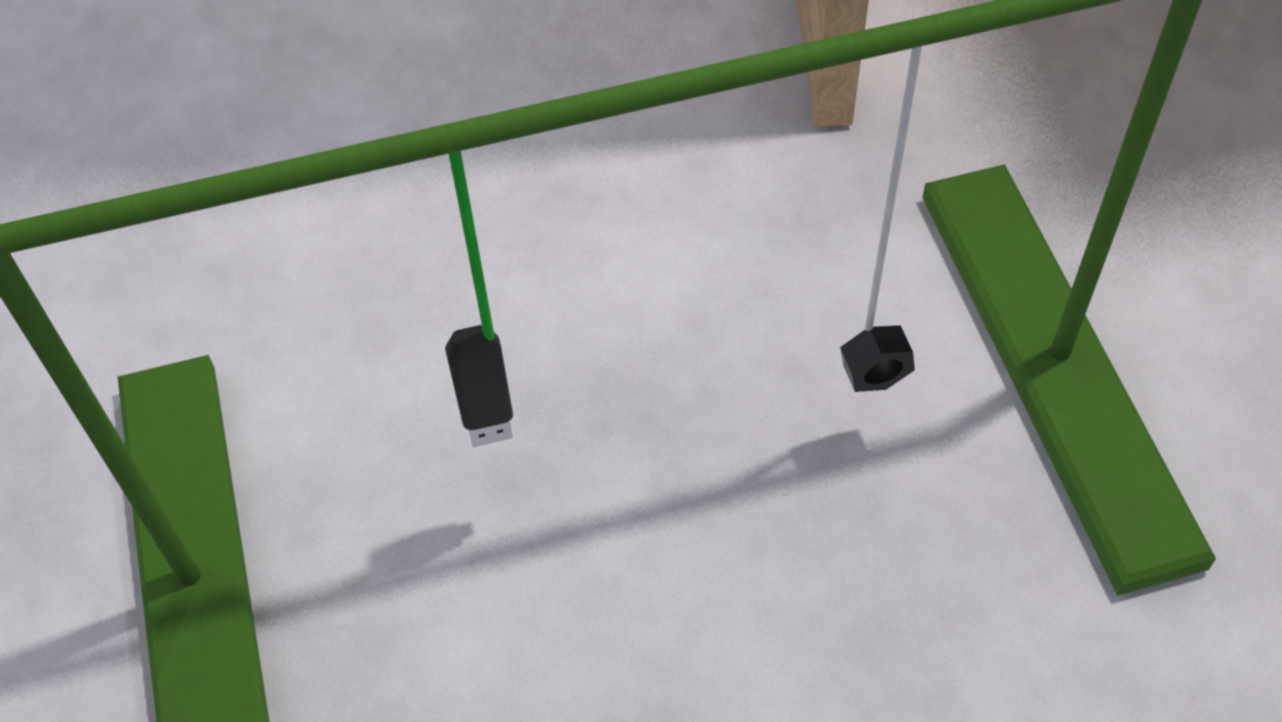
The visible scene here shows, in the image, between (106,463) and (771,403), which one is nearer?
(106,463)

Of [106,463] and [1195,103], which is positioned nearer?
[106,463]

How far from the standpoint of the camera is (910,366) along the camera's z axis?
0.465 meters

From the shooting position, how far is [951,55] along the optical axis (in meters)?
0.594

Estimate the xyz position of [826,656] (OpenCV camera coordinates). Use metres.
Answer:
(0.055, 0.087, 0.463)

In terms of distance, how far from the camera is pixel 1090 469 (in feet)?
1.580

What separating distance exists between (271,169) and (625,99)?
7.9cm

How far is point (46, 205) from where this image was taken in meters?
0.565

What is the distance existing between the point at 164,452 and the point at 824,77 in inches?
10.12

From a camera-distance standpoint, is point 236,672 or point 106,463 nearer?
point 106,463

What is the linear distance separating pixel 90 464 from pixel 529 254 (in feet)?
0.530

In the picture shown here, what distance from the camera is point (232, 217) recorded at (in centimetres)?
56.0

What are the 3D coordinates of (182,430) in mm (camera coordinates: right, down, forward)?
(-146, 22, 497)

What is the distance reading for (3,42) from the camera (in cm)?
61.1

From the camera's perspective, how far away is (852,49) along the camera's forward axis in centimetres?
35.4

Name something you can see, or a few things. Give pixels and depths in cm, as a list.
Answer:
- nut (877, 358): 45.6 cm

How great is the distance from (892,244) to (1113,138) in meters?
0.097

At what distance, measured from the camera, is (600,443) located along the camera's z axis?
0.505 m
